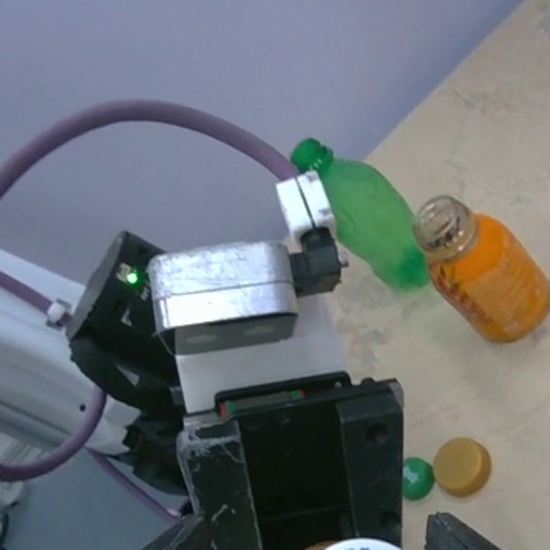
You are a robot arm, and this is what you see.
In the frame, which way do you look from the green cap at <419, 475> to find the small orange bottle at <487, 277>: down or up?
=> up
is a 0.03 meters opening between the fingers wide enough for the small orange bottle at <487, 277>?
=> no
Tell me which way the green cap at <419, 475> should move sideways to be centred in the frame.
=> left
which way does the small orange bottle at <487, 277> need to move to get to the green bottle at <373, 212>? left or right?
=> left
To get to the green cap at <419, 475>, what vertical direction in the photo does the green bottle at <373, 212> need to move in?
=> down
